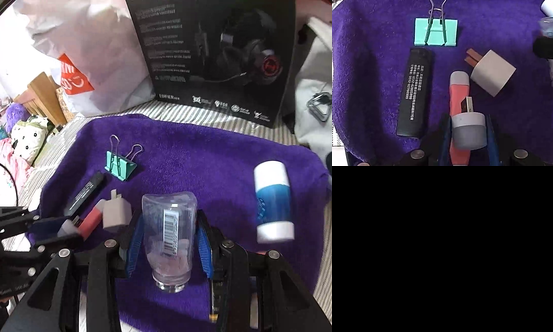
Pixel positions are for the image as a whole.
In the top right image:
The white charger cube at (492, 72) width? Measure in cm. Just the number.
2.9
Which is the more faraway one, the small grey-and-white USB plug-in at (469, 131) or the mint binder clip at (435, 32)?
mint binder clip
